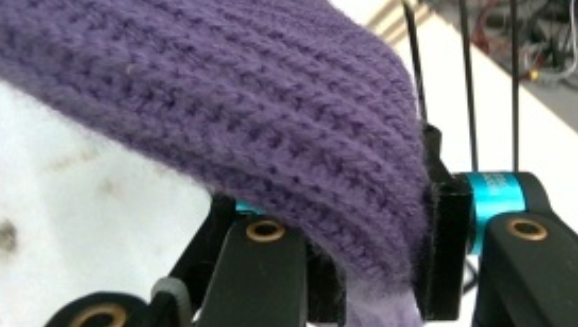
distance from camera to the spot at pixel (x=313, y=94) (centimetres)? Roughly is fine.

8

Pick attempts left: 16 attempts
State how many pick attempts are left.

16 attempts

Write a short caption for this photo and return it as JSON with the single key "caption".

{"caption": "A black robotic gripper holding a purple ribbed knit over a pale surface"}

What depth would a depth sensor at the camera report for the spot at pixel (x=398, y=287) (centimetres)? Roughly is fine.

9

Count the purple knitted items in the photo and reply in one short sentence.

There is one purple knitted item.

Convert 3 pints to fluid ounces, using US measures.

48 US fluid ounces

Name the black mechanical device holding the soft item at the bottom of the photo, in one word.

Gripper

